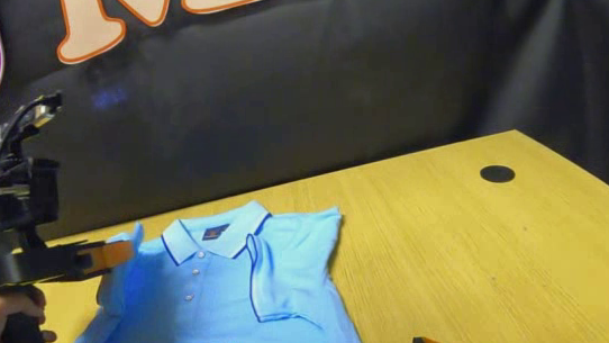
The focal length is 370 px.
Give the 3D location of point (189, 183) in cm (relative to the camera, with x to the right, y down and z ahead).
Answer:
(-19.3, 2.1, 58.2)

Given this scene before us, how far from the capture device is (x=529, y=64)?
614 millimetres

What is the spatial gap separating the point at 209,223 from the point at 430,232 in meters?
0.328

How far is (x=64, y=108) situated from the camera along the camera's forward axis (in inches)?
18.65

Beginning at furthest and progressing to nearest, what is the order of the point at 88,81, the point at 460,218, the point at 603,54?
the point at 603,54, the point at 88,81, the point at 460,218

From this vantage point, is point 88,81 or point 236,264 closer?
point 236,264

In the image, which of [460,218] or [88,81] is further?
[88,81]

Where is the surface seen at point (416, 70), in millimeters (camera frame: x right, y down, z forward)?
(188, -198, 571)

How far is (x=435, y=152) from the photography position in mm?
603

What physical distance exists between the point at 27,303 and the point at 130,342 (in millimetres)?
151

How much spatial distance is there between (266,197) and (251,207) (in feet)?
0.159

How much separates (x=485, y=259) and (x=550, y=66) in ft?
1.858

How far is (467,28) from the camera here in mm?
556

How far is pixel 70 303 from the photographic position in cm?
39.5

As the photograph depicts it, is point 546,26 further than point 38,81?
Yes

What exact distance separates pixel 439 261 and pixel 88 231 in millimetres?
594

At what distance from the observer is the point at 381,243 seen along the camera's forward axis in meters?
0.411

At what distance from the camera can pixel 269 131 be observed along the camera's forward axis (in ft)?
1.866

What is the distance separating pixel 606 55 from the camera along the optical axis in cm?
54.3

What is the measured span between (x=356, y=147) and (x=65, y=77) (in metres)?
0.503

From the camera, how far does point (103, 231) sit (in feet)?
1.887

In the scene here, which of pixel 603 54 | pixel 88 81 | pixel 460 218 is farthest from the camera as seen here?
pixel 603 54

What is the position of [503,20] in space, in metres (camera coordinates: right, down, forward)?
(0.379, -0.341, 0.564)
